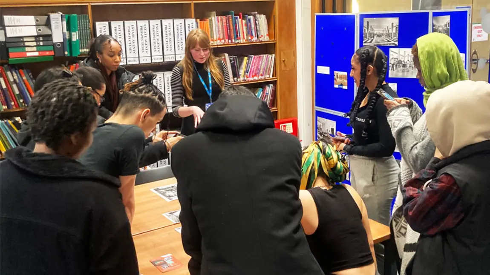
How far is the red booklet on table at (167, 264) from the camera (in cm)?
195.6
